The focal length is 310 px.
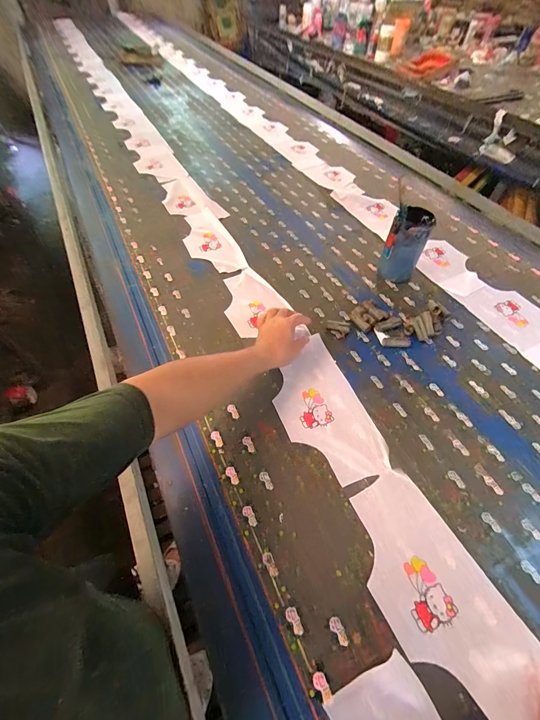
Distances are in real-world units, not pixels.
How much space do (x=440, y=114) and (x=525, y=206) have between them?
82.4cm

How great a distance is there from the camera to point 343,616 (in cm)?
44.7

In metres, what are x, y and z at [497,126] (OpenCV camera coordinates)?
(1.214, -1.247, 1.648)

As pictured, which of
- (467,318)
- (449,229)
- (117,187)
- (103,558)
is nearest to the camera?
(103,558)

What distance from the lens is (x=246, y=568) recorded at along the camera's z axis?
0.486 m

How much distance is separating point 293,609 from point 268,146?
1.654m

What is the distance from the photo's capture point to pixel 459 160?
197.8 cm

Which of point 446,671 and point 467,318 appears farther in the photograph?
point 467,318

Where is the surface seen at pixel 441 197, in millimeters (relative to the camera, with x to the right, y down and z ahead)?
(628, -596, 1132)

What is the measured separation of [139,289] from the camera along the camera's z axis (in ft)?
2.805

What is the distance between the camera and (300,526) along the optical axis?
20.16 inches

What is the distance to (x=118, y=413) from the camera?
0.356 m

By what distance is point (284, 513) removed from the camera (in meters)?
0.524

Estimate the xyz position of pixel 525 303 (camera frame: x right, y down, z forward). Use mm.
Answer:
(674, -149, 816)

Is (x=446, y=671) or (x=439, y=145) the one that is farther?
(x=439, y=145)

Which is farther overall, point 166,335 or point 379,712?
point 166,335

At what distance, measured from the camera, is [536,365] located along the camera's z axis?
0.703 meters

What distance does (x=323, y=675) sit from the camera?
1.357 ft

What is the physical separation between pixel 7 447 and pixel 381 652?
0.523 metres

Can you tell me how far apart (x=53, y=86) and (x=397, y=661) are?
2.846 m

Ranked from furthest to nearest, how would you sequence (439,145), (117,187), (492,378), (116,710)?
1. (439,145)
2. (117,187)
3. (492,378)
4. (116,710)

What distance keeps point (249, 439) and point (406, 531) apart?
30.7 cm

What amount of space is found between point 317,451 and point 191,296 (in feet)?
1.709
